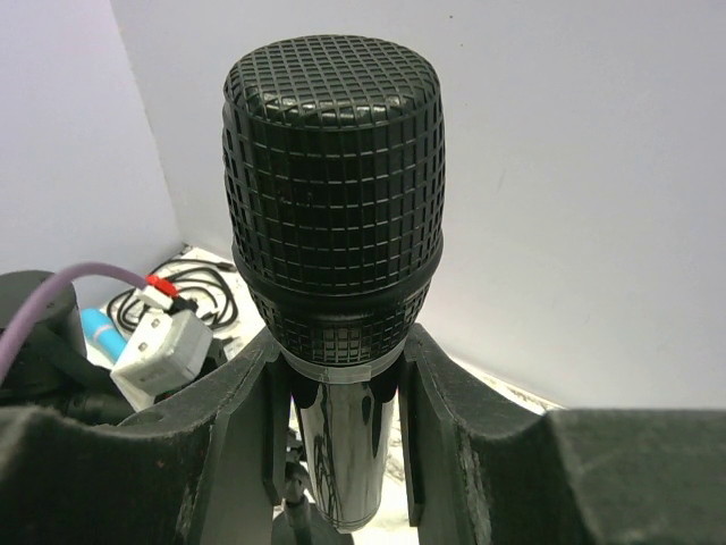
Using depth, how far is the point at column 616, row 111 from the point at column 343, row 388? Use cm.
The distance is about 46 centimeters.

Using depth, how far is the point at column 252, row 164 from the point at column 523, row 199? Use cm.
The distance is about 52 centimeters.

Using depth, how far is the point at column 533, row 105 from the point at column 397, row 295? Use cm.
The distance is about 47 centimeters.

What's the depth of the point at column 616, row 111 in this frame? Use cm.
Roughly 44 centimeters.

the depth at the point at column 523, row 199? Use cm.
The point at column 523, row 199 sits about 54 centimeters away.

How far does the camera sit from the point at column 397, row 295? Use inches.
The depth is 3 inches.

